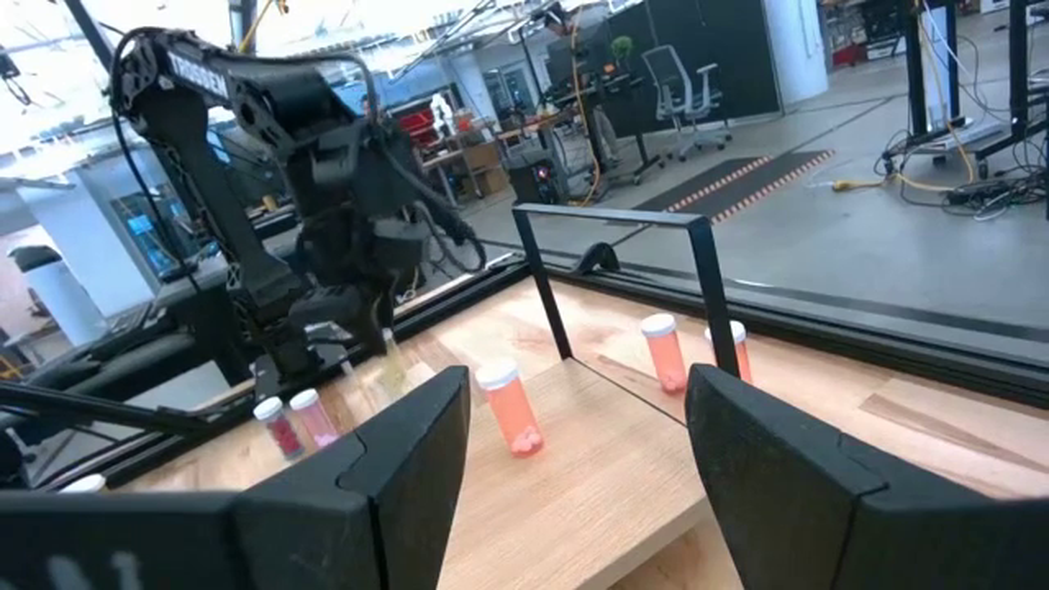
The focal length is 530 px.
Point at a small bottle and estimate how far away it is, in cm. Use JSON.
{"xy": [497, 376], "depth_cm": 35.1}
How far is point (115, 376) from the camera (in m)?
0.889
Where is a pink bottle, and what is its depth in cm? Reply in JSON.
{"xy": [307, 407], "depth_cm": 52.9}
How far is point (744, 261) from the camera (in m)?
2.487
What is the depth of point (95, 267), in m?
4.425
